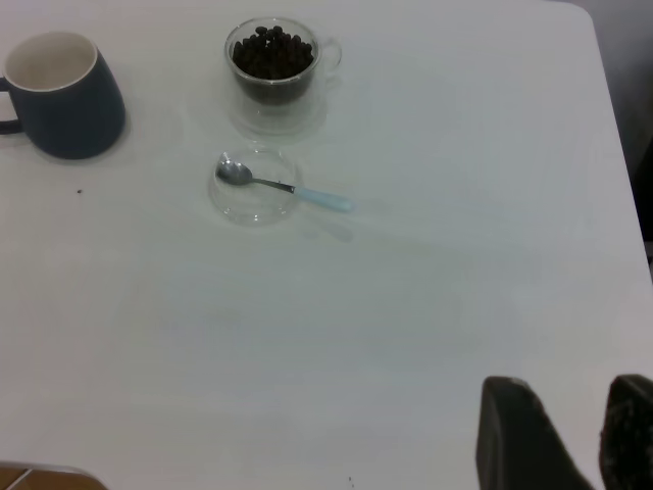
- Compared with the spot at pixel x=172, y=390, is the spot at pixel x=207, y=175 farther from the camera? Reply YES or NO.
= YES
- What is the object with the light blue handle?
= It is a spoon.
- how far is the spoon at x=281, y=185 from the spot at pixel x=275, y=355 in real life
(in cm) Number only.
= 16.8
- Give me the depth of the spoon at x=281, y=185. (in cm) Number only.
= 57.5
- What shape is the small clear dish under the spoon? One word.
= Round
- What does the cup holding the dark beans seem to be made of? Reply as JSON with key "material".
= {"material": "glass"}
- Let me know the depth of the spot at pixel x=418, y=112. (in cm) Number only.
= 62.8
